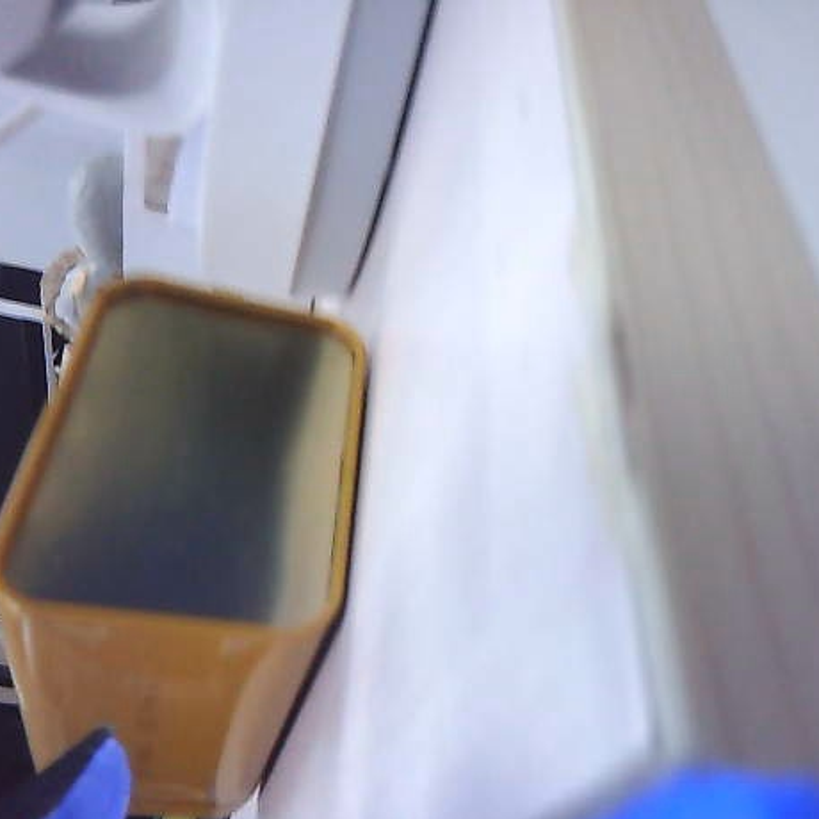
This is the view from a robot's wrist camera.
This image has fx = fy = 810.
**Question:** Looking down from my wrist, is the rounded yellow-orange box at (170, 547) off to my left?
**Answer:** yes

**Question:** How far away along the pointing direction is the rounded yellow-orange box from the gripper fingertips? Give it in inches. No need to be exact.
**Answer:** 2

